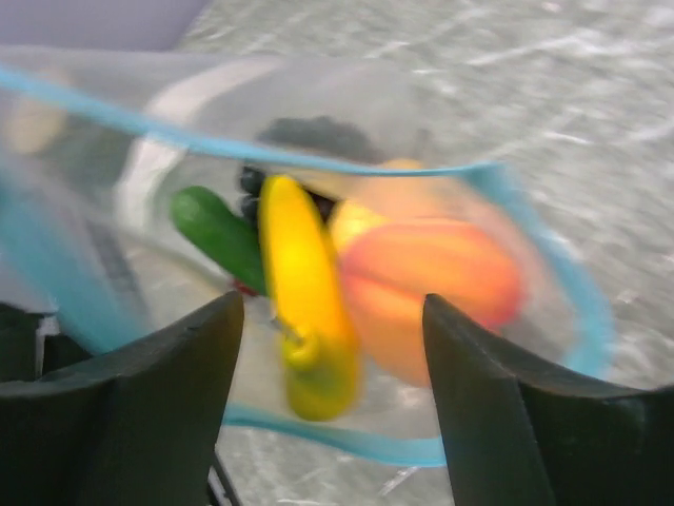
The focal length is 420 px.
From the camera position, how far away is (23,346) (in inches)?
12.53

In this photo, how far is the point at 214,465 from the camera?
0.34m

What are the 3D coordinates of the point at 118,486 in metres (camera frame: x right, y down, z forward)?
(-0.040, 0.042, 0.073)

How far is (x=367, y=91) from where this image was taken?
1.151 feet

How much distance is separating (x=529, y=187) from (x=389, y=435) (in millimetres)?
197

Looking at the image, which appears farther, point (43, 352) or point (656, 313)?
point (43, 352)

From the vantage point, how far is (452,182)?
29.8 centimetres

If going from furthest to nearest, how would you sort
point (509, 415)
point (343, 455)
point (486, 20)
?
point (486, 20) > point (343, 455) > point (509, 415)

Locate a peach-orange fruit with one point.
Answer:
[432, 269]

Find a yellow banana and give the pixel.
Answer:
(300, 274)

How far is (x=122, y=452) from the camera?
7.0 cm

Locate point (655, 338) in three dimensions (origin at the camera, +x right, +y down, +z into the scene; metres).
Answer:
(0.178, 0.051, 0.234)

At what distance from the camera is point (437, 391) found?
121 mm

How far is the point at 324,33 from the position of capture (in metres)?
0.39

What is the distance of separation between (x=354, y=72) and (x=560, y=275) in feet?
0.78

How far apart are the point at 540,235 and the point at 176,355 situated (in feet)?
0.81

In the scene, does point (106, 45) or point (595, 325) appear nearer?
point (595, 325)

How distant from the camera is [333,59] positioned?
1.244 ft

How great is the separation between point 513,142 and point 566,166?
0.04 m
